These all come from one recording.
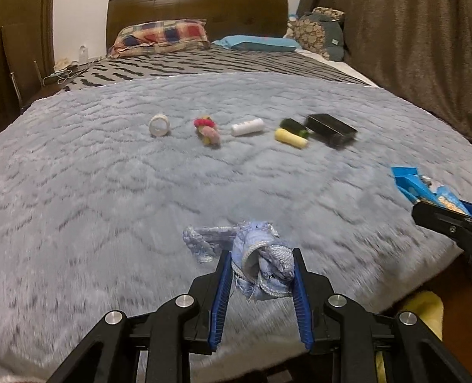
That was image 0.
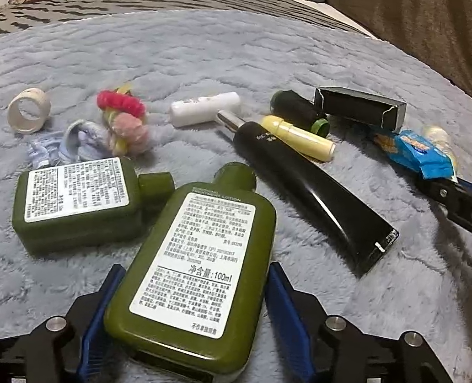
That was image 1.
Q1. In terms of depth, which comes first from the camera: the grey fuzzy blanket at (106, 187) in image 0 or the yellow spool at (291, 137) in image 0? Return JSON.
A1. {"answer": "grey fuzzy blanket"}

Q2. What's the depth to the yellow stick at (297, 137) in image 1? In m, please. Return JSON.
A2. {"answer_m": 0.196}

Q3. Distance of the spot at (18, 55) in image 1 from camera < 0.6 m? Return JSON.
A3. {"answer": true}

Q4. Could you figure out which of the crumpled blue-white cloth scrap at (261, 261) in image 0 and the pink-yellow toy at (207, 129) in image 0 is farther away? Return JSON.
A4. {"answer": "pink-yellow toy"}

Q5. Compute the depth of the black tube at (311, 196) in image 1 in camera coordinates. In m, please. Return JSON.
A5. {"answer_m": 0.152}

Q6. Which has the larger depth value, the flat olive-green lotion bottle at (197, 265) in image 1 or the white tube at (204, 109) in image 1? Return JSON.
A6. {"answer": "white tube"}

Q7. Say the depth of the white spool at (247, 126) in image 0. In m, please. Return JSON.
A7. {"answer_m": 0.368}

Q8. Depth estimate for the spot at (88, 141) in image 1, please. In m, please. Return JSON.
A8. {"answer_m": 0.136}

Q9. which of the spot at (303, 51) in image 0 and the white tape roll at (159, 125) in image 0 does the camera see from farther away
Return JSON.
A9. {"answer": "spot at (303, 51) in image 0"}

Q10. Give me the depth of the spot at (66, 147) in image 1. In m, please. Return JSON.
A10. {"answer_m": 0.136}

